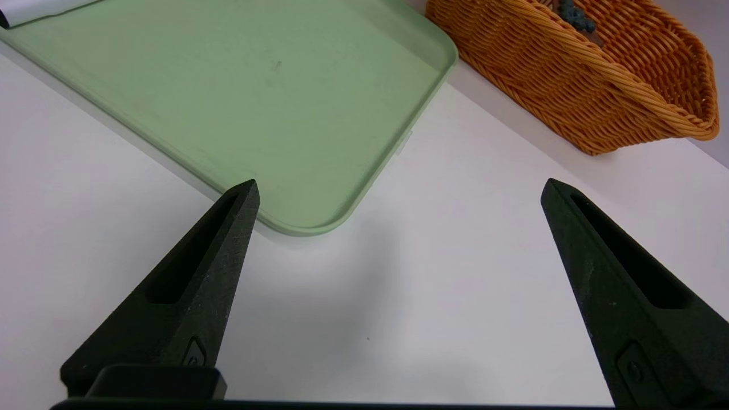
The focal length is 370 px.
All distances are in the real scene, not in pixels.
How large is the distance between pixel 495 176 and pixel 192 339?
276 mm

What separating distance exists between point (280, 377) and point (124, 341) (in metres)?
0.13

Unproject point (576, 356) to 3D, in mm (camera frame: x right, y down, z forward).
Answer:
(144, 103, 247)

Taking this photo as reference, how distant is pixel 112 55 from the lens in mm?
230

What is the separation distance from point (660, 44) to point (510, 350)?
1.292 feet

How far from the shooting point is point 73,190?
18.7 cm

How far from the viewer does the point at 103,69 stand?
8.78 inches

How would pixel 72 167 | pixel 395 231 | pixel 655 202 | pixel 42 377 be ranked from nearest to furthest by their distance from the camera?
pixel 42 377 < pixel 72 167 < pixel 395 231 < pixel 655 202

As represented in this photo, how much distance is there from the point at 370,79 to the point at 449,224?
13.5 cm

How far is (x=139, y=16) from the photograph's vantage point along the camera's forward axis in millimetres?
251

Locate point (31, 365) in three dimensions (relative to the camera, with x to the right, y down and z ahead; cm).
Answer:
(-13.5, 6.5, 15.0)

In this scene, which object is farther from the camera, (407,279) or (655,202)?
(655,202)

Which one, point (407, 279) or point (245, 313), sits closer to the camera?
point (245, 313)

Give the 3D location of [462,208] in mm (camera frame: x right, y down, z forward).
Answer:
(73, 3, 274)

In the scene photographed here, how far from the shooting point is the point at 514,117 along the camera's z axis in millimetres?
355

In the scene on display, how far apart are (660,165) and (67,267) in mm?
537

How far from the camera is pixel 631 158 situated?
0.40 m

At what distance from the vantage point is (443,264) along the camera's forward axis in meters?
0.24

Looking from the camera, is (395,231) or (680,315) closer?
(680,315)

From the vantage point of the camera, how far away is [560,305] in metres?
0.26

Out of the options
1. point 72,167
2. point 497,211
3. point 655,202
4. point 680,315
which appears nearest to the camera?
point 680,315

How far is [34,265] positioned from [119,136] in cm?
7.9

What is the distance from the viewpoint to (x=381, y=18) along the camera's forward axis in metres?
0.35
